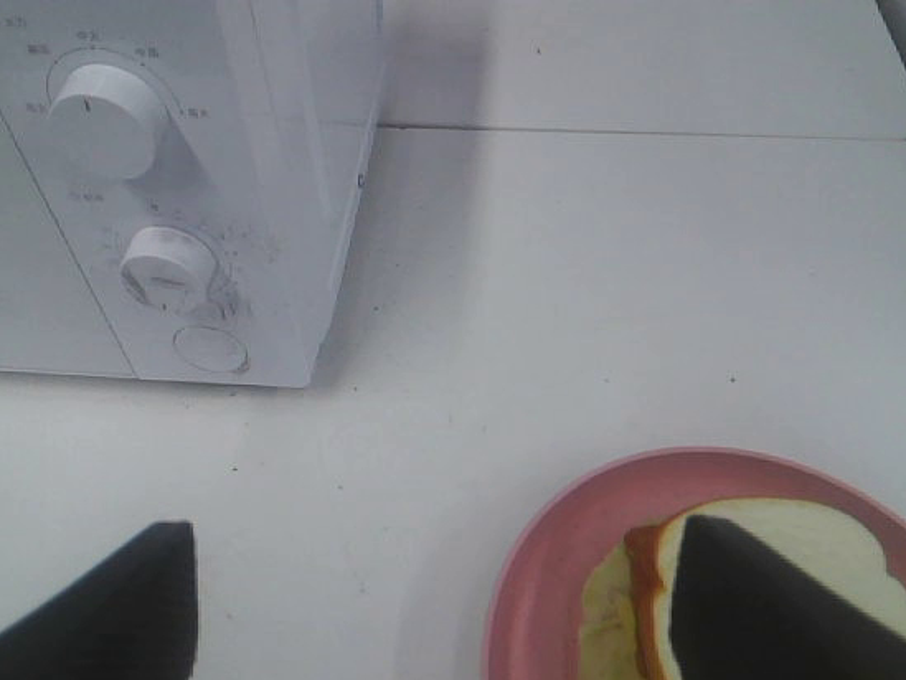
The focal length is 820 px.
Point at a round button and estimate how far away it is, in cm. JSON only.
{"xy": [108, 119], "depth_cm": 28.4}
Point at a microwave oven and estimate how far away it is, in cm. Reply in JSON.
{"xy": [136, 172], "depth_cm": 30.1}
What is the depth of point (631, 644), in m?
0.323
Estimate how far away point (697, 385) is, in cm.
43.9
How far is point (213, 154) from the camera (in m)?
0.311
